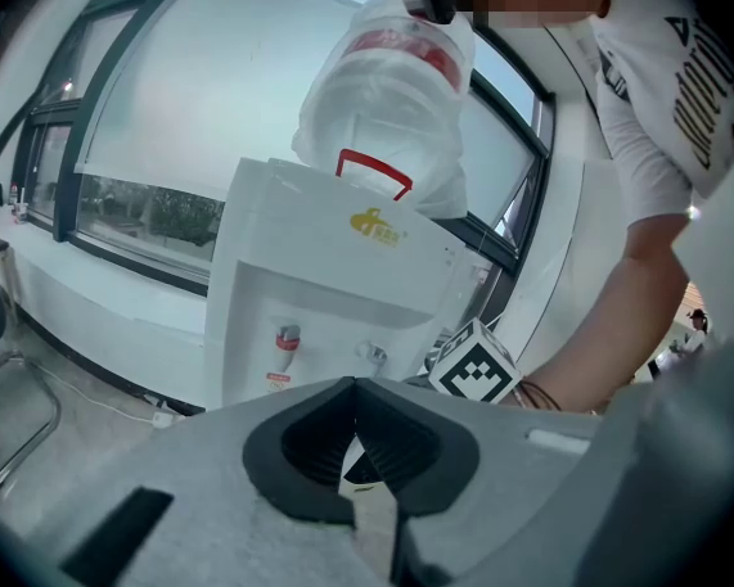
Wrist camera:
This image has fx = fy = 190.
Order the spot at pixel (460, 226) and the spot at pixel (340, 285) by distance to the camera: which is closest? The spot at pixel (340, 285), by the look of it.
Order the spot at pixel (337, 203) and the spot at pixel (271, 140) by distance to the camera: which is closest? The spot at pixel (337, 203), by the look of it.
Order the spot at pixel (351, 267) and the spot at pixel (492, 260) by distance to the camera: which is closest? The spot at pixel (351, 267), by the look of it.
What's the range from the camera to the spot at pixel (489, 394)? Maybe 6.3 inches.
